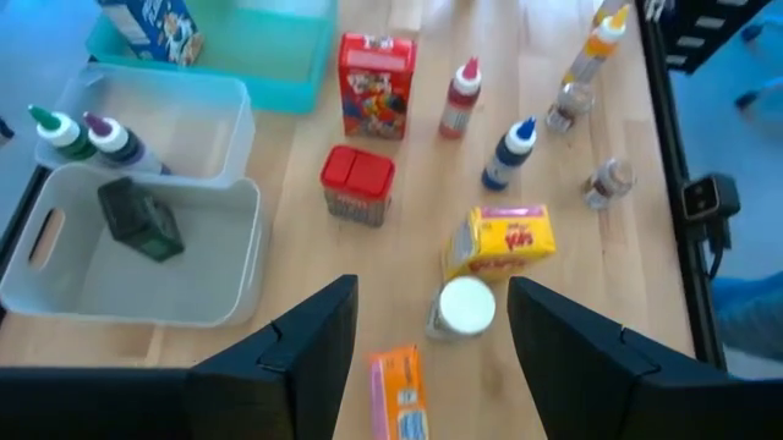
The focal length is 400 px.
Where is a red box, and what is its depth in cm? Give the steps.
Pixel: (376, 62)
Edge pixels: (341, 83), (409, 90)
Size in the image = √((409 - 341)² + (90 - 83)²) = 68 px
True size ≈ 7.0 cm
Depth = focal length · true size / size in the image = 400 · 7.0 / 68 = 41.2 cm
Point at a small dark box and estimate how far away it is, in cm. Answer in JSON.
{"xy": [140, 219], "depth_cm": 35.2}
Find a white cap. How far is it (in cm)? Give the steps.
Pixel: (466, 300)
Edge pixels: (446, 284), (488, 326)
Size in the image = √((488 - 446)² + (326 - 284)²) = 59 px
True size ≈ 4.5 cm
Depth = focal length · true size / size in the image = 400 · 4.5 / 59 = 30.5 cm
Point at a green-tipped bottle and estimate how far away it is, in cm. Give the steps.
Pixel: (58, 128)
Edge pixels: (52, 144), (69, 119)
Size in the image = √((69 - 52)² + (144 - 119)²) = 30 px
True size ≈ 2.9 cm
Depth = focal length · true size / size in the image = 400 · 2.9 / 30 = 38.7 cm
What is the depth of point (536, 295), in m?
0.091
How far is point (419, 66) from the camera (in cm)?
53.6
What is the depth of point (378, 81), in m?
0.397
